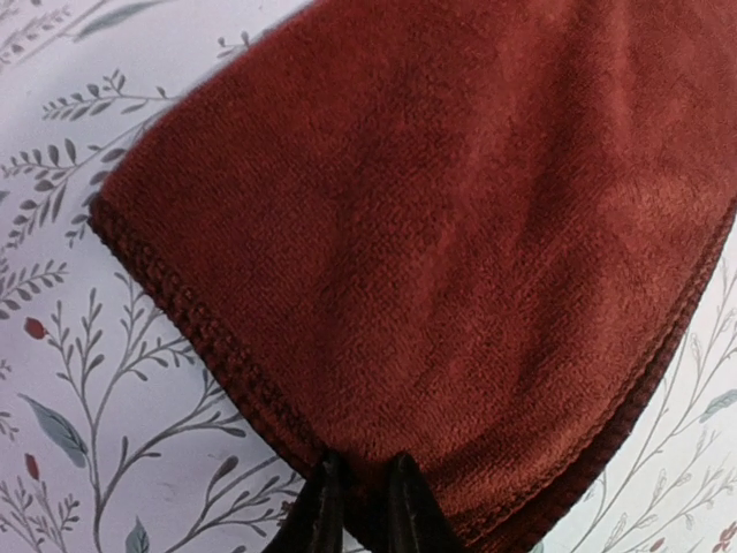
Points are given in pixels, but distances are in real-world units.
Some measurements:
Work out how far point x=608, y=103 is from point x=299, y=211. 3.7 inches
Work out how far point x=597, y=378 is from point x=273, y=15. 5.5 inches
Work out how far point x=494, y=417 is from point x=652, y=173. 3.4 inches
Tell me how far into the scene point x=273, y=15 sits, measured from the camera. 4.0 inches
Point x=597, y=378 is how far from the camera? 3.6 inches
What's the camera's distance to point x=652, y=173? 3.8 inches
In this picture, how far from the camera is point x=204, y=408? 3.7 inches
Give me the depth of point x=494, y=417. 3.5 inches
